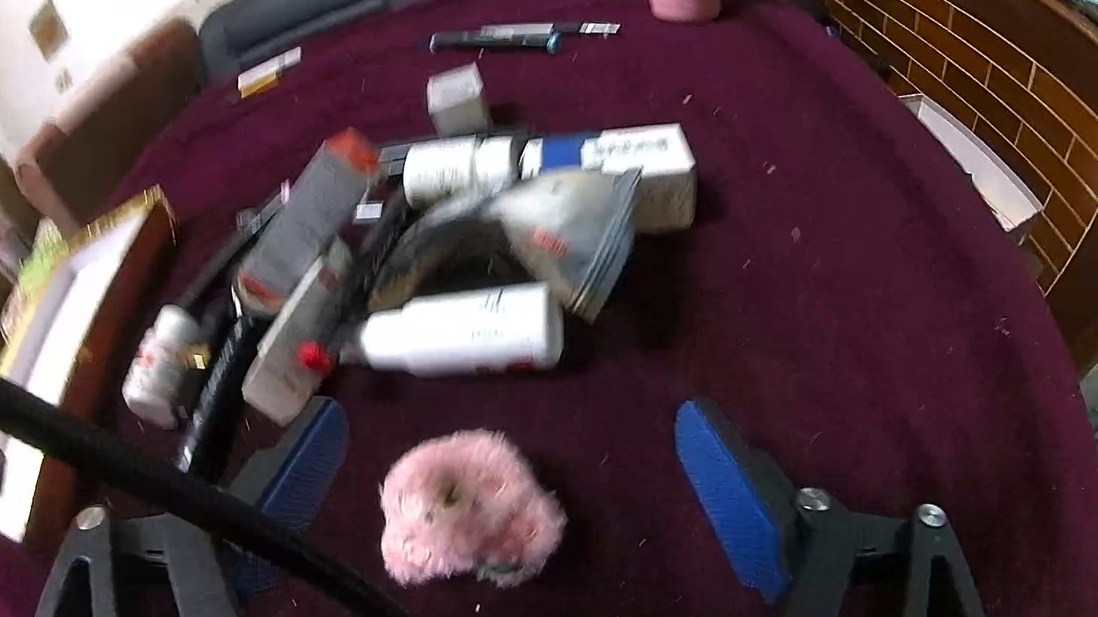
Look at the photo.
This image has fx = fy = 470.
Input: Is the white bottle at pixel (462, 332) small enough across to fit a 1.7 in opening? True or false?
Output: true
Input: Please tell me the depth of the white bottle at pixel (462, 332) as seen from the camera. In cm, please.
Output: 16.3 cm.
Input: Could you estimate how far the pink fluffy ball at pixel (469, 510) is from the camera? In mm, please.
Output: Depth: 121 mm.
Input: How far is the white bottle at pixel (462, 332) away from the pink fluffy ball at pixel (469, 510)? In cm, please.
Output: Approximately 6.3 cm.
